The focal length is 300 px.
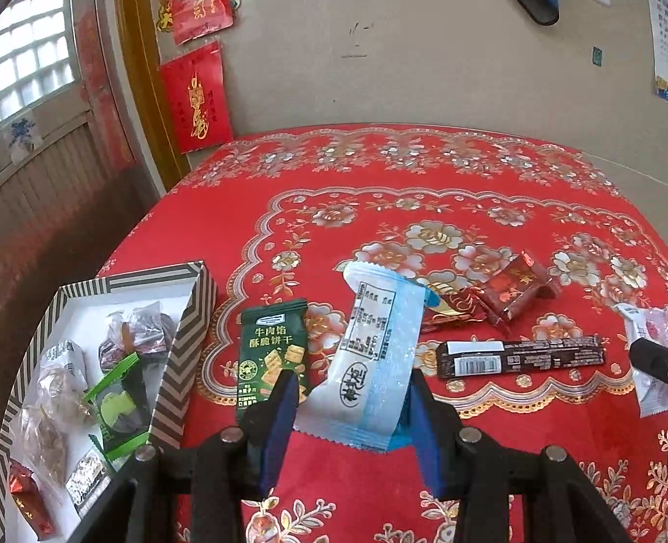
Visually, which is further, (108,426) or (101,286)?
(101,286)

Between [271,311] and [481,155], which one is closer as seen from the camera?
[271,311]

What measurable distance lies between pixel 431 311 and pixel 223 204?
11.74 inches

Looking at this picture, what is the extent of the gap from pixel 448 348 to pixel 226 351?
6.18 inches

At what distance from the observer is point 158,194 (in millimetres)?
660

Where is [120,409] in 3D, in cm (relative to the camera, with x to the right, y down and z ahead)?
(-14.0, 8.3, 14.1)

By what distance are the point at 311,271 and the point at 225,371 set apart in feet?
0.364

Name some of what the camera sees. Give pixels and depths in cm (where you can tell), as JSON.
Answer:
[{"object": "window", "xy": [13, 77]}, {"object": "dark chocolate bar", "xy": [520, 357], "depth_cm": 16.5}, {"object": "striped box", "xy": [178, 359], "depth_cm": 17.0}, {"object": "beige wall", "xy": [402, 62], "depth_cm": 48.9}, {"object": "maroon wafer packet", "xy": [451, 308], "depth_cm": 19.8}, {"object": "red floral tablecloth", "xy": [451, 198], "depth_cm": 33.1}]

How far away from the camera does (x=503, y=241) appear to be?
0.267 meters

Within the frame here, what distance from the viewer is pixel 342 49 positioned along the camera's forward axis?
1.599 ft

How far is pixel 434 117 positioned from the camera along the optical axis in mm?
557

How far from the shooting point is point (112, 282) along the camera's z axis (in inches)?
9.37

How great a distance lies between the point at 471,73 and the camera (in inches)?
18.59

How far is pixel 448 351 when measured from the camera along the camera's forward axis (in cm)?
18.0

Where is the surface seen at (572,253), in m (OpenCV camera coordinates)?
(0.255, -0.027, 0.247)

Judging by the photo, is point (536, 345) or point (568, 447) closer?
point (568, 447)

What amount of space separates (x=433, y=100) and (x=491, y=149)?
0.176 m

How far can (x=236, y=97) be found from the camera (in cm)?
57.5
